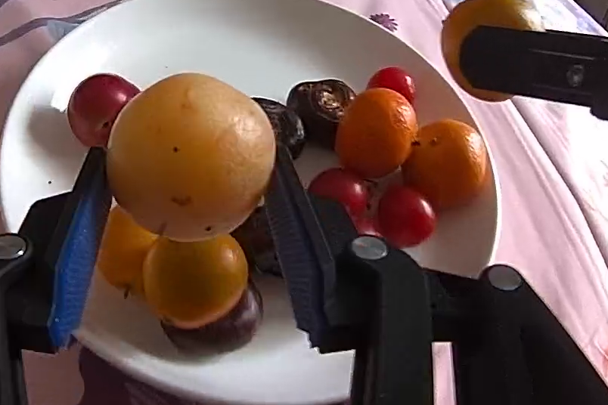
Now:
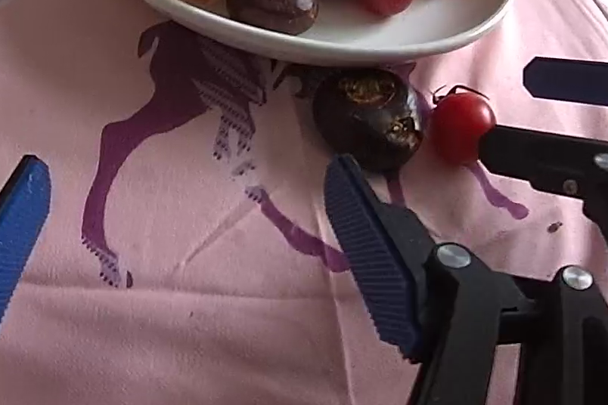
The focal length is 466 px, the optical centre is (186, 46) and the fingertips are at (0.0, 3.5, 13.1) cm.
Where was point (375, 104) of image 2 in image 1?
out of view
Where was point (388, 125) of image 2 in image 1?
out of view
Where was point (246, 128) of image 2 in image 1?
out of view
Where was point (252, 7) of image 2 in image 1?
[186, 336]
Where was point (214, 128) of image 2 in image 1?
out of view
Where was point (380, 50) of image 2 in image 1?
[315, 401]
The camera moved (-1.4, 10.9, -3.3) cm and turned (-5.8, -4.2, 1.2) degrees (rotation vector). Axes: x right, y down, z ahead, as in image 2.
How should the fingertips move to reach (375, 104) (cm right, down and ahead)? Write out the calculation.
In image 1: out of view, so can't triangulate
Estimated depth ~ 16.5 cm
Right of the camera ~ 7.2 cm
Down from the camera ~ 2.2 cm
Offset = (right, down, depth) - fingertips = (7.2, 2.2, 16.5) - (0.0, 3.5, 13.1) = (7.2, -1.3, 3.4) cm
Is that point where the fingertips would close? no
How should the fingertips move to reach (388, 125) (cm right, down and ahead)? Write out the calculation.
In image 1: out of view, so can't triangulate
Estimated depth ~ 15.9 cm
Right of the camera ~ 7.5 cm
Down from the camera ~ 2.9 cm
Offset = (right, down, depth) - fingertips = (7.5, 2.9, 15.9) - (0.0, 3.5, 13.1) = (7.5, -0.6, 2.8) cm
Is that point where the fingertips would close? no
